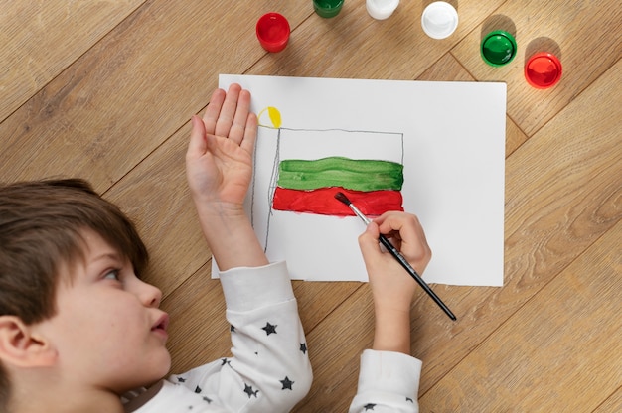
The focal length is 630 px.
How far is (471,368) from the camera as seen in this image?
917 mm

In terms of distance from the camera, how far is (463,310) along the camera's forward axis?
923 millimetres

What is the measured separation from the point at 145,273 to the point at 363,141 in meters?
0.38

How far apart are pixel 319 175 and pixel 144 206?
0.87ft

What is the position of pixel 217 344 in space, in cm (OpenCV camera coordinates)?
(-14, 20, 93)

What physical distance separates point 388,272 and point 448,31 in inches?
14.6

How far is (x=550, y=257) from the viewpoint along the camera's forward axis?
924 mm

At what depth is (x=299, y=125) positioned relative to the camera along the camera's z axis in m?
0.94

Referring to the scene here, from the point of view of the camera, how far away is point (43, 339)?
2.41 ft

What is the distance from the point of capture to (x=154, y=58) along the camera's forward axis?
954mm

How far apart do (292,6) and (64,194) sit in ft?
1.42

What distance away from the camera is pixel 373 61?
37.4 inches

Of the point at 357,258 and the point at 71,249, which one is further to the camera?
the point at 357,258

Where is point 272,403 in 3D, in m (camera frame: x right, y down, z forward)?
(-0.05, 0.27, 0.86)

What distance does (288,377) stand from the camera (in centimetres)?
86

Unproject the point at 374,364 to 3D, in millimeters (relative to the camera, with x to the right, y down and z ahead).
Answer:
(86, 215, 859)

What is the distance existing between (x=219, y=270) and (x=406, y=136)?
1.12 feet

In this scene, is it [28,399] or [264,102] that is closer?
[28,399]

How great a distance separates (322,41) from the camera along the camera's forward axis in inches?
37.5

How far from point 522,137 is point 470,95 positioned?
0.32 feet

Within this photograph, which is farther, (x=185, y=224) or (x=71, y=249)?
(x=185, y=224)
